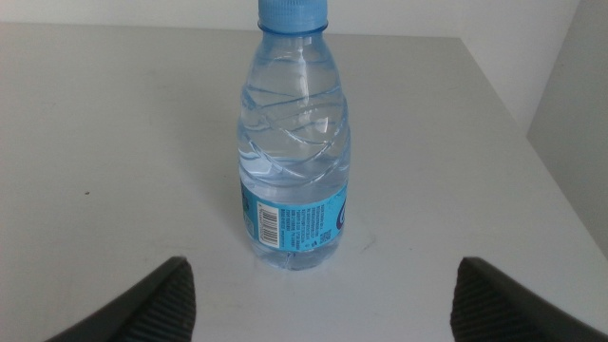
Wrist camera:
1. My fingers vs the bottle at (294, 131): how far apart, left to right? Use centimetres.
1.2cm to the left
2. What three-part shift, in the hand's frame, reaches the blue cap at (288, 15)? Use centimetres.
1.4cm to the left / 6.9cm up / 10.1cm forward
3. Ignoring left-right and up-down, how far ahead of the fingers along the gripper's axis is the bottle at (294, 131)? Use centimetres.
10.9cm
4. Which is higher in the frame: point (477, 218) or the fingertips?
point (477, 218)
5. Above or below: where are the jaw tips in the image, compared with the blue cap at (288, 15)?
below
